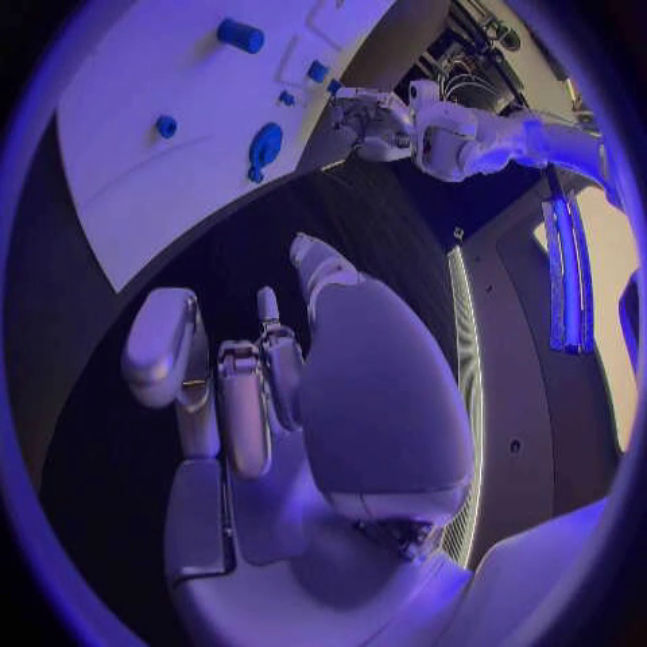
Prompt: Is the point at (x=169, y=256) further back in the scene than the point at (x=194, y=194)?
Response: Yes.

Prompt: If you stretched a string from the point at (x=159, y=248) straight to the point at (x=436, y=283), how long would it be, in cm? Number only.
Response: 199.8

Prompt: Report the depth value at the point at (x=247, y=127). Report lengths in cm. Number only.
Response: 16.5

Prompt: What depth would a depth sensor at the camera report for the point at (x=159, y=248), in cm? Number only.
Response: 16.6

Prompt: Where along the depth axis is the point at (x=276, y=150), counting from the camera, in cm? Number only.
Response: 22.5

Prompt: Between the point at (x=201, y=225) and the point at (x=436, y=283), which is nearer the lens?
Response: point at (x=201, y=225)

Prompt: How far from the point at (x=201, y=225) is the point at (x=247, y=127), in cm? Number only.
Response: 13.1

